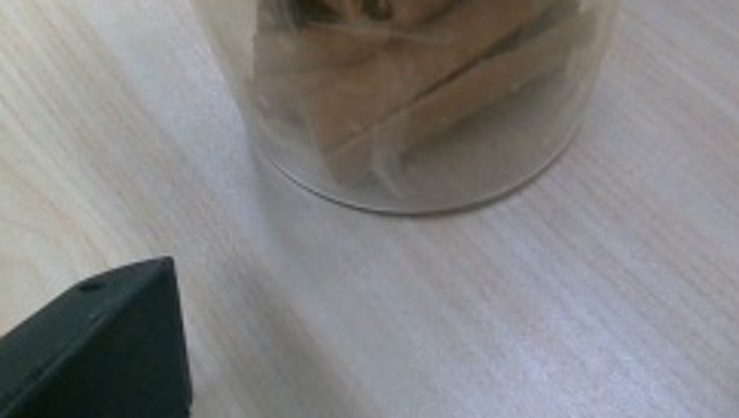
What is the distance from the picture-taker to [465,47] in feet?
0.28

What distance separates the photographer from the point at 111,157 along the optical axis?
122 millimetres

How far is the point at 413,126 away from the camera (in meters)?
0.10

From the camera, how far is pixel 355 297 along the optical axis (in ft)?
0.34

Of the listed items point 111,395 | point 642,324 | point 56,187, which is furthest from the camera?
point 56,187

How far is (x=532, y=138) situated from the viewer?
105 mm

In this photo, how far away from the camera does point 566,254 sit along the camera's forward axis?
4.08 inches

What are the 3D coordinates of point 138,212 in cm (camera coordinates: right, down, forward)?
(-3.8, 0.1, 11.6)

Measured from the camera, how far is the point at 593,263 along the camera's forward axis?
0.10m

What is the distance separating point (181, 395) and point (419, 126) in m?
0.05

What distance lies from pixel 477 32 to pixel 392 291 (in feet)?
0.14

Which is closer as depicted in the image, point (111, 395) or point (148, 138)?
point (111, 395)

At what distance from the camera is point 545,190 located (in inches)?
4.33

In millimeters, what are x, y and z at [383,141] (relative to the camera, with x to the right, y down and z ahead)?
(2, -10, 99)

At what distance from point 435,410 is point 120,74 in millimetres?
86

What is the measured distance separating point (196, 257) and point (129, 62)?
1.80 inches

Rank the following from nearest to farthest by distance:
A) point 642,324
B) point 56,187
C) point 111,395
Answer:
point 111,395 → point 642,324 → point 56,187

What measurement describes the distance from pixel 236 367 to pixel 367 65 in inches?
1.90

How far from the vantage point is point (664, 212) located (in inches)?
4.16

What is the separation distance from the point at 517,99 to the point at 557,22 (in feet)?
0.04

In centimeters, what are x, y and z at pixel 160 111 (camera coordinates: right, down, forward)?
(-3.7, -1.8, 12.7)

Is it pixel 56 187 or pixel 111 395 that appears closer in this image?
pixel 111 395

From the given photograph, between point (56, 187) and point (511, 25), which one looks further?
point (56, 187)
